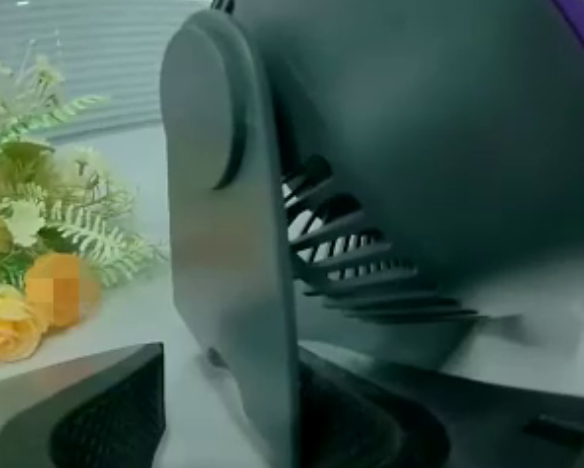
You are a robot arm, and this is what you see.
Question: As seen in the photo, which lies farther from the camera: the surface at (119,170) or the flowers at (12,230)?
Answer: surface at (119,170)

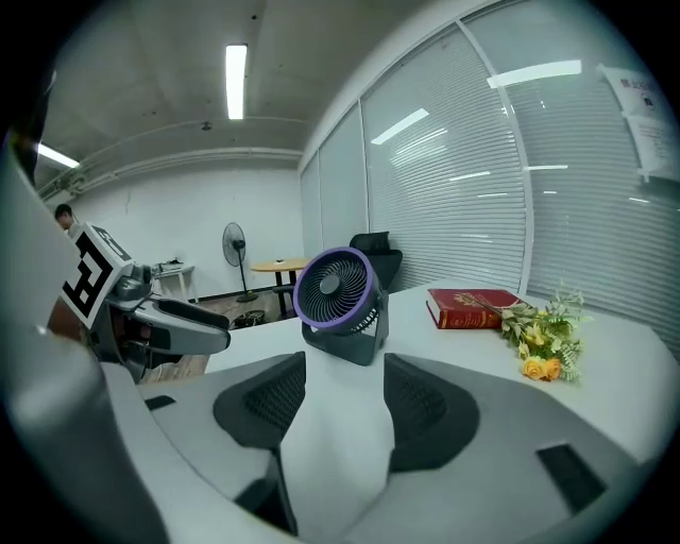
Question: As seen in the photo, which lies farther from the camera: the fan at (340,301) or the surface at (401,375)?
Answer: fan at (340,301)

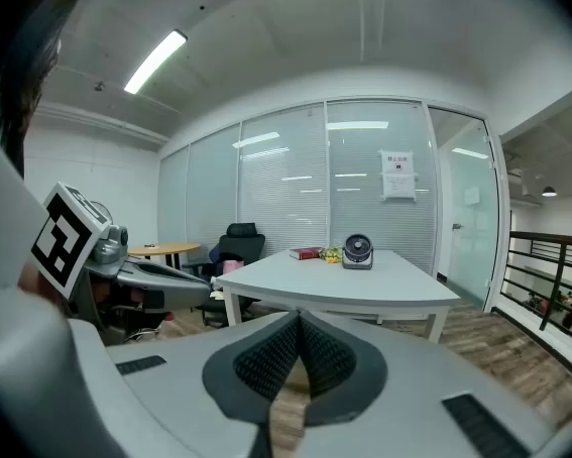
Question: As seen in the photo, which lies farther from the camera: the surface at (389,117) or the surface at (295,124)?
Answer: surface at (295,124)

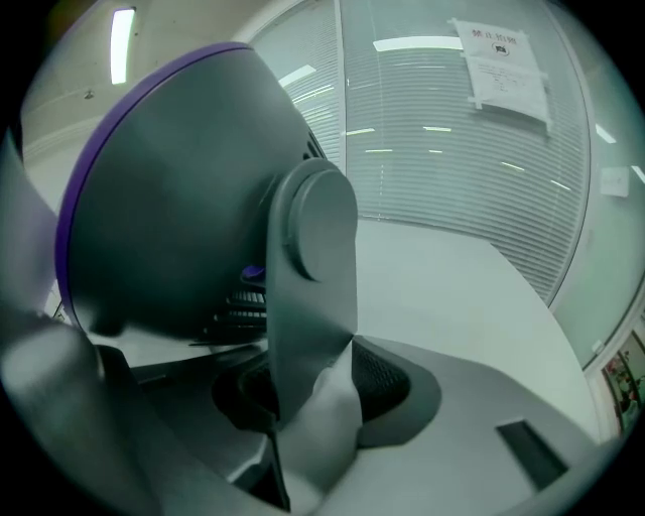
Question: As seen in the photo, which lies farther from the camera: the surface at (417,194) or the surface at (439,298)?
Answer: surface at (417,194)

